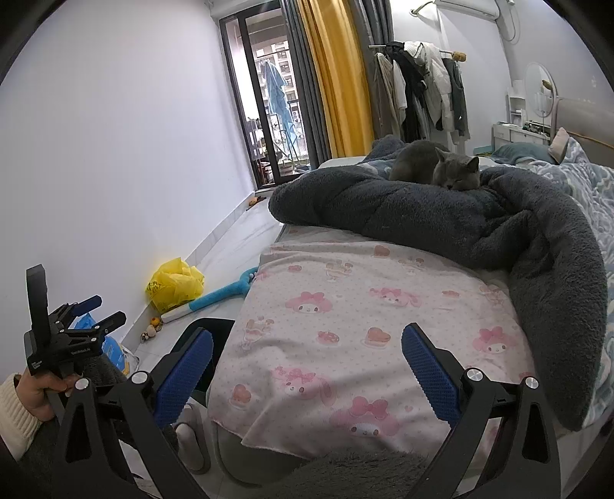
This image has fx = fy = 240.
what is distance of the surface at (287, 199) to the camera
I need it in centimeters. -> Around 55.9 centimeters.
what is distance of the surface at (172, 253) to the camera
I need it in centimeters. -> Around 127.4 centimeters.
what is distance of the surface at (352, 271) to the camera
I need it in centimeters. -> Around 40.8 centimeters.
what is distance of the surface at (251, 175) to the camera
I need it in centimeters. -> Around 242.7 centimeters.
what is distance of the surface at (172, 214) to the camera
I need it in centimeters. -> Around 128.4 centimeters.
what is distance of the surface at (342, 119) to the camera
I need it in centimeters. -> Around 176.2 centimeters.
